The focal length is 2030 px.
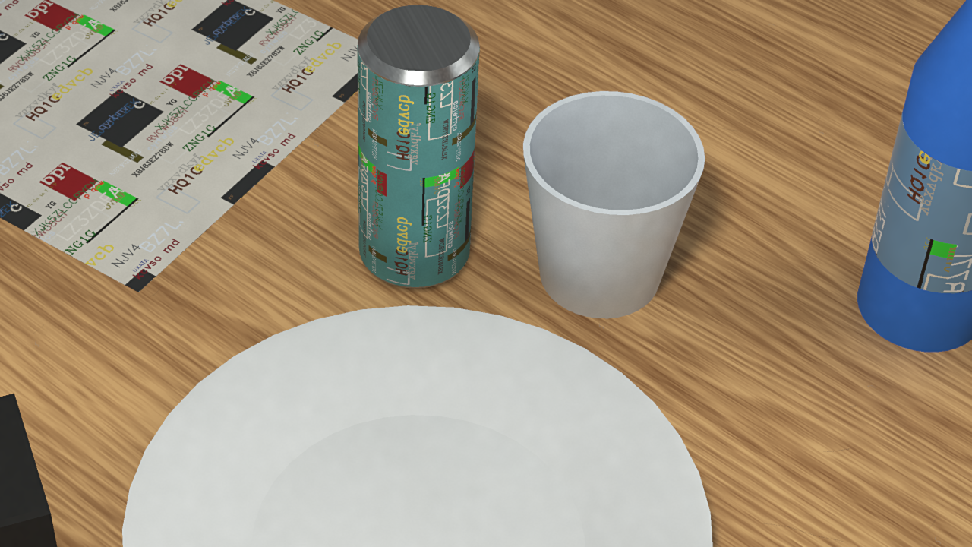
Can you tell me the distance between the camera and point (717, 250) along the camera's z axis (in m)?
0.99

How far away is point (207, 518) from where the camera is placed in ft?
2.79

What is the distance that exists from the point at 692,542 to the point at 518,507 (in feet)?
0.25

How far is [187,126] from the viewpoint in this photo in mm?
1033

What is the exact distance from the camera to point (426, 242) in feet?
3.07

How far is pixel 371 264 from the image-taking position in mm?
957

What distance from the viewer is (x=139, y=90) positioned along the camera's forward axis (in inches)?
41.38

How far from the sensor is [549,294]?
0.96 m

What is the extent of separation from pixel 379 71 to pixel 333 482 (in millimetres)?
177

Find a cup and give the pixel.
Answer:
(608, 173)

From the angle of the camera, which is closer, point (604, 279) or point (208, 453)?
point (208, 453)

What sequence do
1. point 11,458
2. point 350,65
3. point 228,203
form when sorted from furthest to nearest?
point 350,65 → point 228,203 → point 11,458

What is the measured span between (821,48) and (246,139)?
1.031ft

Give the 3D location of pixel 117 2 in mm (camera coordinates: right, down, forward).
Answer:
(-199, -146, 1099)

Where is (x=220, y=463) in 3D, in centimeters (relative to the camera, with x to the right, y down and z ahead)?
(-11.3, 8.1, 87.0)

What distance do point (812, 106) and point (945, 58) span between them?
0.22 metres

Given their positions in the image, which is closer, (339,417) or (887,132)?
(339,417)

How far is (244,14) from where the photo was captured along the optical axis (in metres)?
1.10
